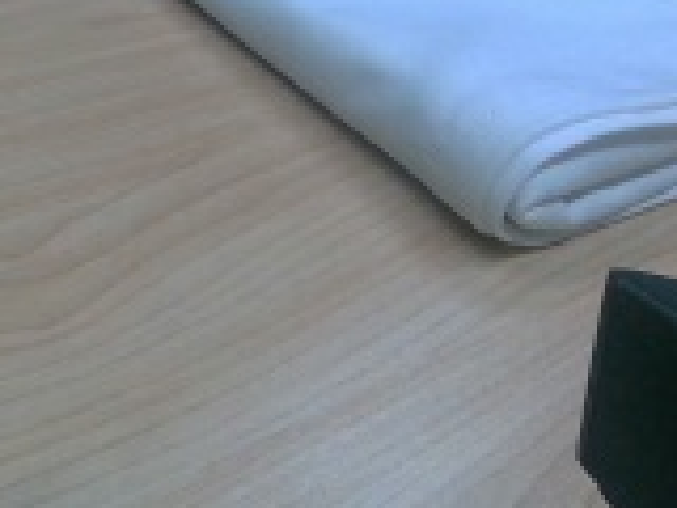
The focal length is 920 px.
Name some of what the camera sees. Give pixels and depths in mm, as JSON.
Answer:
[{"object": "folded white cloth", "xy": [556, 27], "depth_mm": 265}]

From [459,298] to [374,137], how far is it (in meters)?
0.06

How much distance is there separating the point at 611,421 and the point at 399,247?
119 mm

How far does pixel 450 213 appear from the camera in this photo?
0.23 meters

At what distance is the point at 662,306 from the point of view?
3.70 inches

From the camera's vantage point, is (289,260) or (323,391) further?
(289,260)

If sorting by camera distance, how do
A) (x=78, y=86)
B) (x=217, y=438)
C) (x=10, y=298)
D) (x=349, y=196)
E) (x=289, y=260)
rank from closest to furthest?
1. (x=217, y=438)
2. (x=10, y=298)
3. (x=289, y=260)
4. (x=349, y=196)
5. (x=78, y=86)

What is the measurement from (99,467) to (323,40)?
0.14m

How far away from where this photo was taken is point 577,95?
222 millimetres

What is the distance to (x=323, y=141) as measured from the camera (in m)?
0.25

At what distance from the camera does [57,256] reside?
0.661 ft

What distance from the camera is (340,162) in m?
0.24

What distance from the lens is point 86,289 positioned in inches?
7.61

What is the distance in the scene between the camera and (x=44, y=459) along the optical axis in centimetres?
15.7

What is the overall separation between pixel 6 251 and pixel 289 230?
0.217 feet

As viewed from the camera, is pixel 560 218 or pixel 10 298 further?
pixel 560 218

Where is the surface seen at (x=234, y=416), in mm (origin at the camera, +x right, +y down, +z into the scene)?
(-20, 30, 170)

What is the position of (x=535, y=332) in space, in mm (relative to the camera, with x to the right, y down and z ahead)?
(40, 16, 200)
